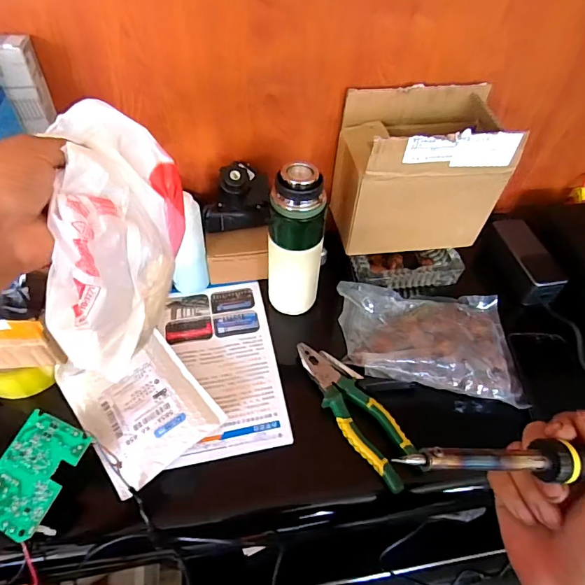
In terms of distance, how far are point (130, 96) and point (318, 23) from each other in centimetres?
22.6

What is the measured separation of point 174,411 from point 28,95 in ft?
1.190

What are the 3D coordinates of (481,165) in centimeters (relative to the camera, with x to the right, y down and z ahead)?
(22.3, -15.0, 50.6)

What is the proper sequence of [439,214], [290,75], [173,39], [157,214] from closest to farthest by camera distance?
[157,214] → [173,39] → [290,75] → [439,214]

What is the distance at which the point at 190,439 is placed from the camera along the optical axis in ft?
1.499

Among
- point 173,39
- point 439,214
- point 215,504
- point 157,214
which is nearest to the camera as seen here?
point 157,214

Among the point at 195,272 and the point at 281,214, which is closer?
the point at 281,214

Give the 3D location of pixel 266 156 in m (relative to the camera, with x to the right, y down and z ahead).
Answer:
(-0.036, -0.186, 0.586)

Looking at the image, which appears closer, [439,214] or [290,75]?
[290,75]

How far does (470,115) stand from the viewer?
1.851ft

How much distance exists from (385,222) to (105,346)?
38.1 cm

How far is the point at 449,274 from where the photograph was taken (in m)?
0.633

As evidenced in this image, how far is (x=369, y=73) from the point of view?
52.2cm

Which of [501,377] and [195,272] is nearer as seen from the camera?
[501,377]

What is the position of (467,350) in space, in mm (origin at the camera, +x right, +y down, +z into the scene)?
(208, 69, 508)

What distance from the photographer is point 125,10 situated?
1.422 feet

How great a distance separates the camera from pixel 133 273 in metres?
0.322

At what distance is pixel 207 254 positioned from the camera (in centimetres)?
58.2

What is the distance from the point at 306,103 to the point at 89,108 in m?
0.277

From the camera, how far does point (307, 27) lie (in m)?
0.471

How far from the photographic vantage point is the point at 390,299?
56.4 centimetres

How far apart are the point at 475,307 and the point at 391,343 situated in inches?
5.82

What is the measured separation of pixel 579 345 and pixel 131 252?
55.0cm
